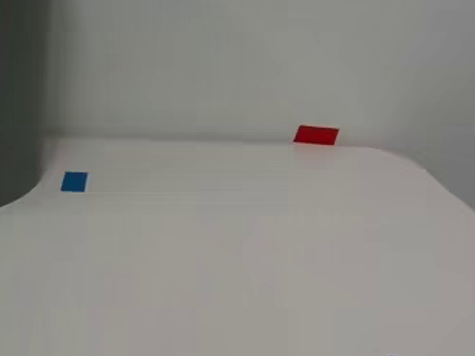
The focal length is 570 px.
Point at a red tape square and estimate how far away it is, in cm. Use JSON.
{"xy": [314, 134], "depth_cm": 58.8}
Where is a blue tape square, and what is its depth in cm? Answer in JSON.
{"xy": [73, 181], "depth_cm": 46.2}
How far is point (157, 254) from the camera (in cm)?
37.4
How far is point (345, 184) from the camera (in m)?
0.502
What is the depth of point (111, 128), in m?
0.557
